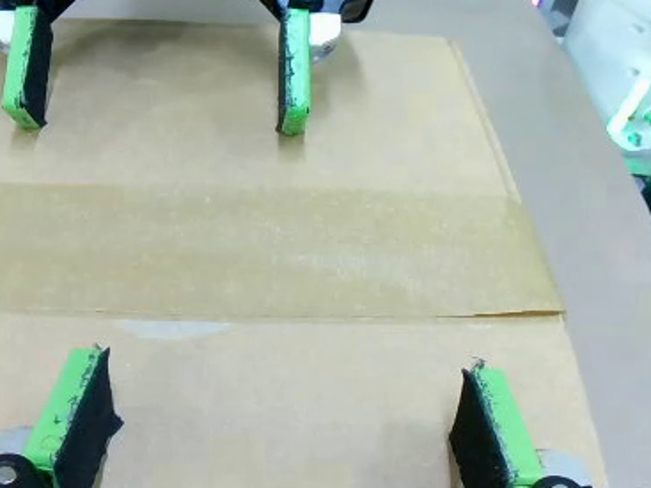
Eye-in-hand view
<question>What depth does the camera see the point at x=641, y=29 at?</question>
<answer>Approx. 0.545 m</answer>
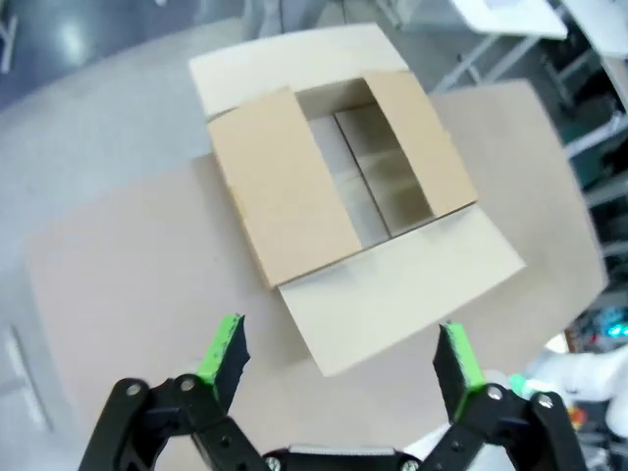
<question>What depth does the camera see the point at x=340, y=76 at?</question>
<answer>Approx. 0.506 m</answer>
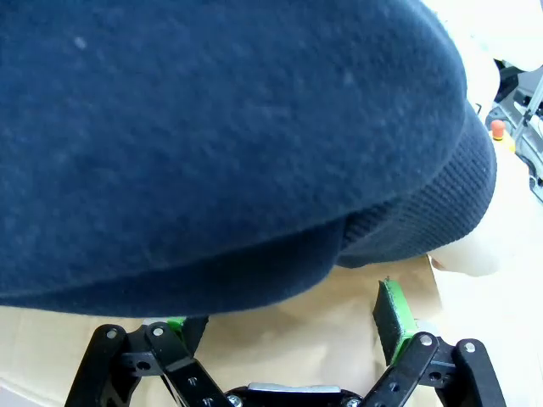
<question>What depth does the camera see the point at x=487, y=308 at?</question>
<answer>Approx. 0.257 m</answer>
